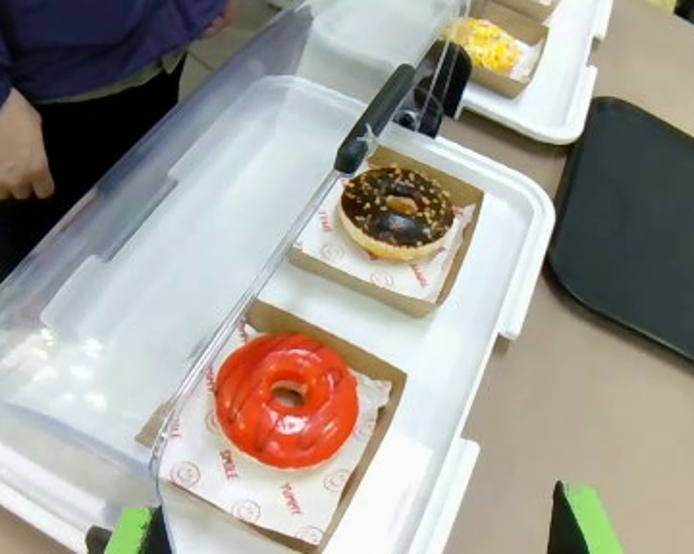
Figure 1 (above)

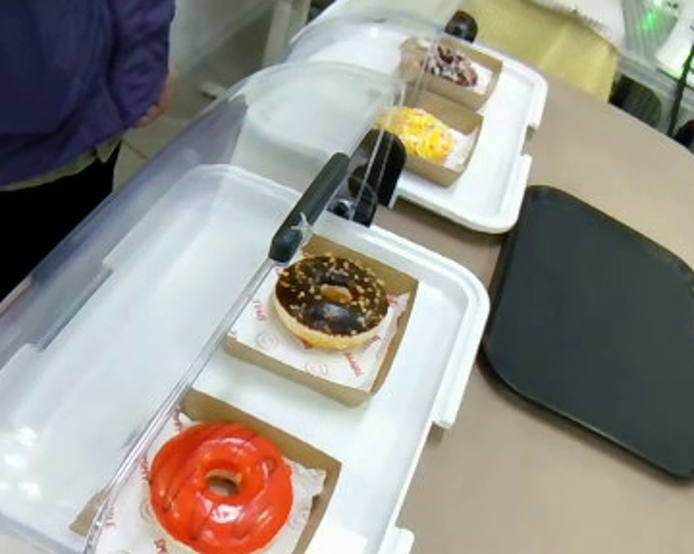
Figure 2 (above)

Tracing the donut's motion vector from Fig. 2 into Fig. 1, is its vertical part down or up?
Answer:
up
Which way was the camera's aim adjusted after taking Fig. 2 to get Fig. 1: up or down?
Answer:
down
